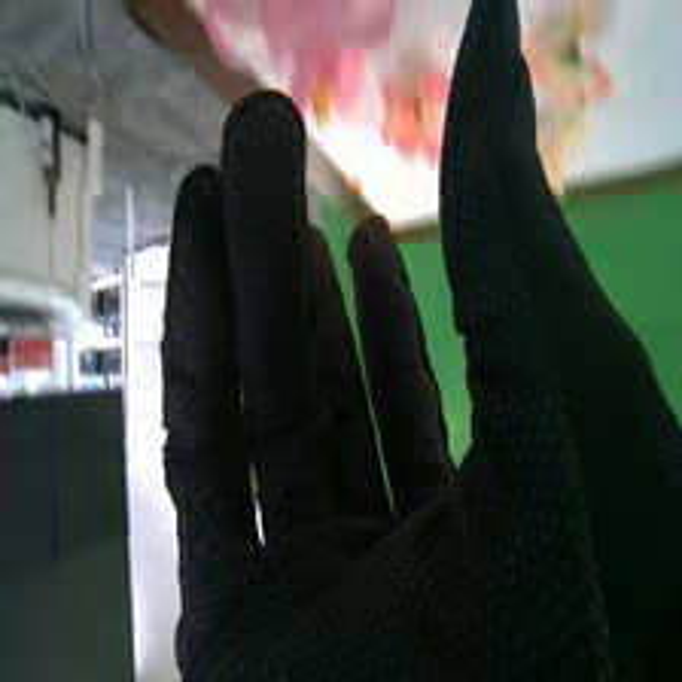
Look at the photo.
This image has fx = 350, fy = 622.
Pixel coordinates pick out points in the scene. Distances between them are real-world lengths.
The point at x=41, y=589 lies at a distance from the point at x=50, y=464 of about 10.3 cm.
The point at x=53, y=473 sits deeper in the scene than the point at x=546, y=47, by 36.5 cm.
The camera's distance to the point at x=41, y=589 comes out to 51.3 cm.
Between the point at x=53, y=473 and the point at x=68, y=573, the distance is 9.3 cm.
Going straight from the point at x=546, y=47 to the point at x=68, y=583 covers 72.0 cm.
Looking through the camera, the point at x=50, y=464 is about 53.7 cm away.
